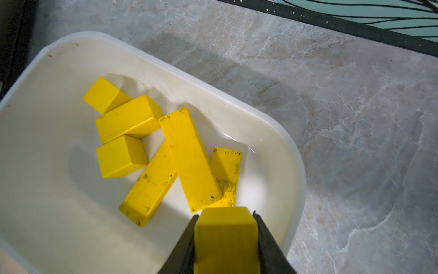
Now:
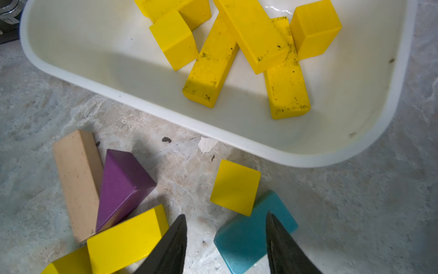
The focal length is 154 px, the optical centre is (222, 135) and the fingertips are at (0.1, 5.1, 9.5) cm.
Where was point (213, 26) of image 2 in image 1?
[161, 147]
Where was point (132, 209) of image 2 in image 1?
out of view
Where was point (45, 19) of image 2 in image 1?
out of view
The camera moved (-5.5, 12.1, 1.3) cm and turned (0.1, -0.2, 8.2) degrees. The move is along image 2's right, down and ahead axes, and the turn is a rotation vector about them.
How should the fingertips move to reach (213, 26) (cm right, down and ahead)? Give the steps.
Same point in image 1: (161, 147)
Lens distortion: small
With the camera's turn undone = (161, 147) rotated by (-0.1, 0.2, -8.2) degrees = (164, 156)
Shift in y = 156 - 26 = 130 px
Pixels from centre = 156 - 135 = 21 px
Depth = (focal length × move down - pixels from centre × move ahead) / shift = (154 × 12.1 - 21 × 1.3) / 130 = (1863.4 - 27.3) / 130 = 1836.1 / 130 = 14.1 cm
Right of the camera ≈ -0.8 cm
Down from the camera ≈ -9.3 cm
Offset = (right, down, depth) - fingertips = (-0.8, -9.3, 14.1) - (0.1, 5.1, 9.5) = (-0.9, -14.4, 4.6) cm
Between the fingers? no
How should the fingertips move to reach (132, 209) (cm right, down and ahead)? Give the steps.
Same point in image 1: out of view, so can't triangulate
Estimated depth ≈ 13.5 cm
Right of the camera ≈ -7.9 cm
Down from the camera ≈ 6.1 cm
Offset = (right, down, depth) - fingertips = (-7.9, 6.1, 13.5) - (0.1, 5.1, 9.5) = (-8.0, 1.0, 4.0) cm
Between the fingers? no
